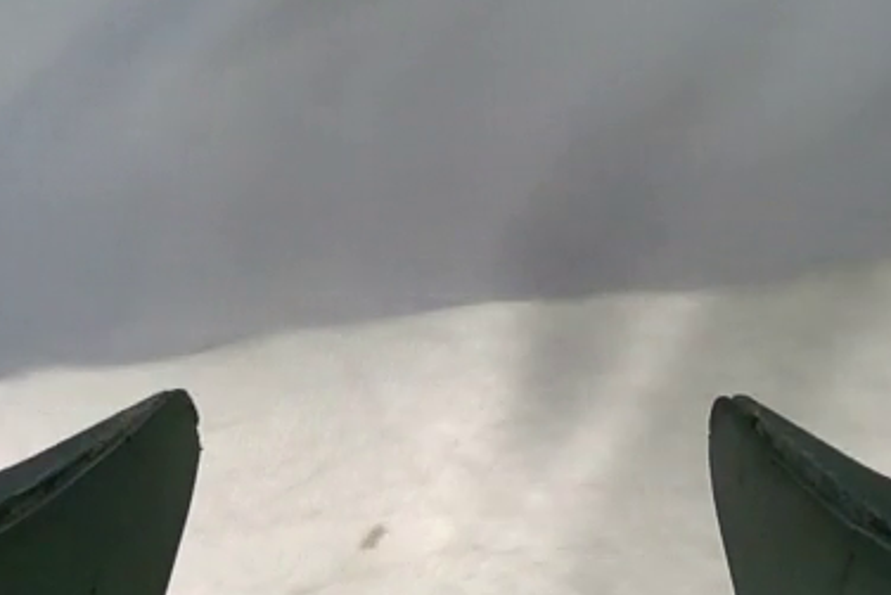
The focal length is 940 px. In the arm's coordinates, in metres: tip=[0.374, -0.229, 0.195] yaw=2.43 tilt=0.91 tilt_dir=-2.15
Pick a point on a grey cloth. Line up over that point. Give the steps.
Grey cloth: at (494, 13)
Where the gripper would land: (568, 365)
Gap right in the image ≈ -0.026 m
Gap up in the image ≈ 0.122 m
Image right, in the arm's axes = (cos(yaw), sin(yaw)) = (cos(2.43), sin(2.43)) = (-0.757, 0.653)
Image up, in the arm's axes = (-sin(yaw), cos(yaw)) = (-0.653, -0.757)
Move = gap right * image right + gap up * image up = -0.026 * (-0.757, 0.653) + 0.122 * (-0.653, -0.757) = (-0.060, -0.109) m
Goal = tip + move = (0.374, -0.229) + (-0.060, -0.109) = (0.314, -0.338) m
Length of the move = sqrt((-0.060)^2 + (-0.109)^2) = 0.124 m
Lined up before moving (within 0.02 m)? 0.124 >= 0.02, so no
